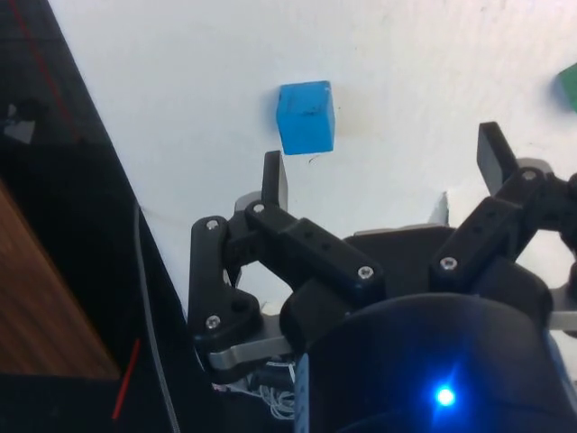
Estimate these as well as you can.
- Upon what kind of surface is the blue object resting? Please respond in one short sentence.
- It is resting on a plain white surface.
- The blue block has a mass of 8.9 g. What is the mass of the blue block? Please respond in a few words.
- 8.9 g
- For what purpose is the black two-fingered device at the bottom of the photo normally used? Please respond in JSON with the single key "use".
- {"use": "gripping and picking up objects"}
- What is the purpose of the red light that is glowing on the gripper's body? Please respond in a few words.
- The glowing light is blue, not red.
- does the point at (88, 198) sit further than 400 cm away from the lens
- no
